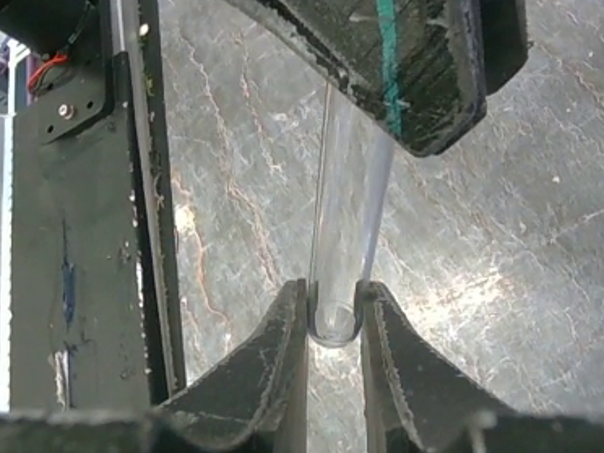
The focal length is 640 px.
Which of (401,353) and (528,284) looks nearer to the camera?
(401,353)

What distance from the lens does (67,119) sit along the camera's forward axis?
468mm

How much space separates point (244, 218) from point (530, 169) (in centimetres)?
16.1

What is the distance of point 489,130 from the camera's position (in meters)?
0.30

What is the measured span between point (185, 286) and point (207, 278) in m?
0.01

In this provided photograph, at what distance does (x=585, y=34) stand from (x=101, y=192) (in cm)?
31.3

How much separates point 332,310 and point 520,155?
0.19 meters

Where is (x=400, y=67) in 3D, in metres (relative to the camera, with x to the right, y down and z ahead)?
(0.013, -0.021, 0.083)

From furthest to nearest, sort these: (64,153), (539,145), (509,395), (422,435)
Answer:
(64,153) > (539,145) > (509,395) > (422,435)

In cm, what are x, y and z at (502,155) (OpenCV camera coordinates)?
(9.5, -3.4, 29.4)

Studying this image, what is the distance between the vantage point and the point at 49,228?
0.45 meters

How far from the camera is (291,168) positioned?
35.8 cm

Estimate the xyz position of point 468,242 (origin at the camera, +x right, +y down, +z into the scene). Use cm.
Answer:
(7.7, 0.8, 29.1)

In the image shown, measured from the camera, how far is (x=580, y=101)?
0.28 metres

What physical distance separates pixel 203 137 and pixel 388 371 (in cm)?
32.9

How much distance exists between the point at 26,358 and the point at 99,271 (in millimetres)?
75

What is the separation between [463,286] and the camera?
286 mm

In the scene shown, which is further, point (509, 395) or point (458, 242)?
point (458, 242)

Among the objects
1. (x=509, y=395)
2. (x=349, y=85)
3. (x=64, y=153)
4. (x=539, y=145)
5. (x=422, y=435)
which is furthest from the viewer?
(x=64, y=153)

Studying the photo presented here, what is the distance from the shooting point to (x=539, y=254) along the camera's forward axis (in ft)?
0.89

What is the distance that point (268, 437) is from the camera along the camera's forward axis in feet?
0.22

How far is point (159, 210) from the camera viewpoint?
16.06 inches

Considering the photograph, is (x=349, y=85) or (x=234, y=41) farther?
(x=234, y=41)
